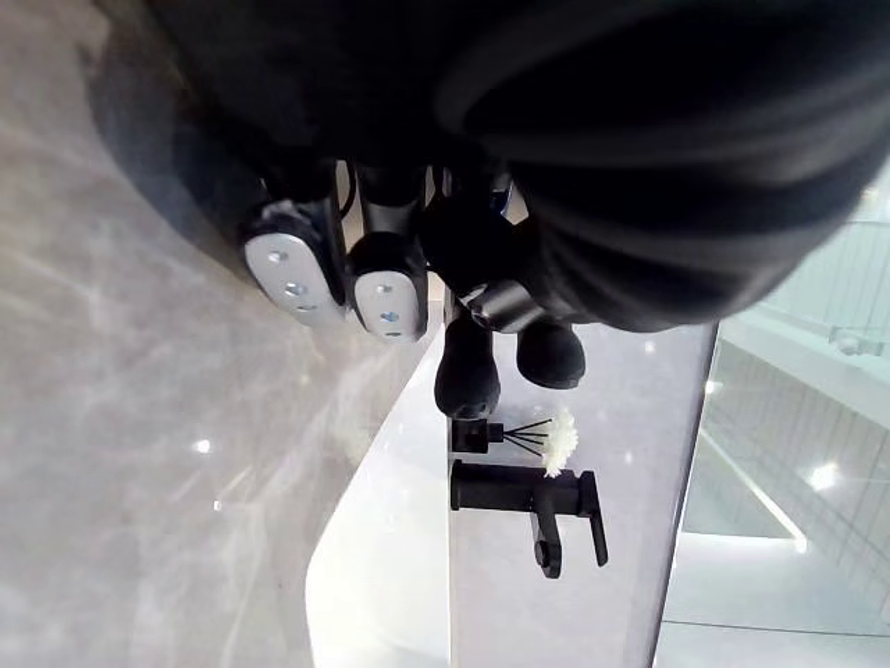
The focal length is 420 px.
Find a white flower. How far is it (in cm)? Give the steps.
Position in the image: (552, 437)
Edges: (553, 477), (567, 408)
Size in the image = √((567 − 553)² + (477 − 408)²) = 70 px
Real size ≈ 8.4 cm
Depth = focal length × real size ÷ size in the image = 420 × 8.4 ÷ 70 = 50.4 cm
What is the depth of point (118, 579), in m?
0.063
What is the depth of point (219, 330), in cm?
8.2
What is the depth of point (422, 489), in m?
0.418
